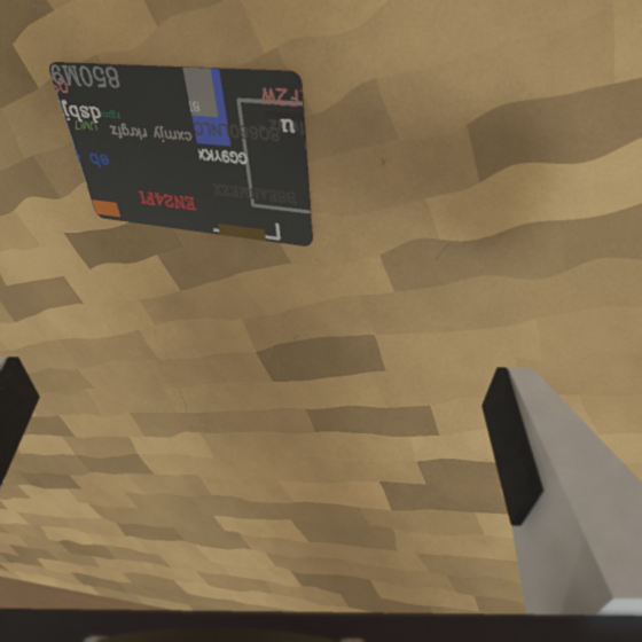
required lateral move for the card located at column 192, row 147: left
tool tip to the card located at column 192, row 147 along axis: 85 mm
remaining TCP advance to pixel column 401, row 26: 69 mm
